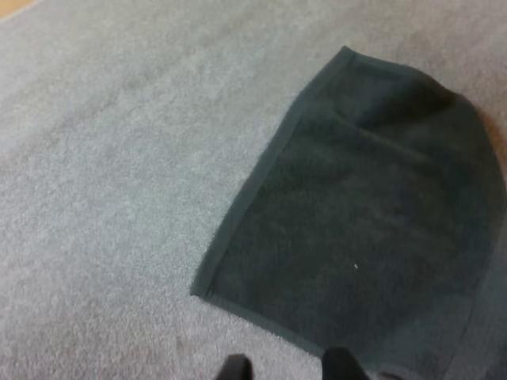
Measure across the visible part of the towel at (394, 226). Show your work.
Real size ≈ 18.8 cm
Edge pixels: (260, 159), (486, 272)
Apparent size = √((486 - 260)² + (272 - 159)²) = 253 px
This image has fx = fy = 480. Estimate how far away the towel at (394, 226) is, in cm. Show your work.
Depth = focal length · real size / apparent size = 480 · 18.8 / 253 = 35.7 cm
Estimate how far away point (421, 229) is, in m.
0.37
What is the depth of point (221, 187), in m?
0.36
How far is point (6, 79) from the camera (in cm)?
35.1
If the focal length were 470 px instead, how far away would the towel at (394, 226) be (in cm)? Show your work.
Depth = focal length · real size / apparent size = 470 · 18.8 / 253 = 34.9 cm
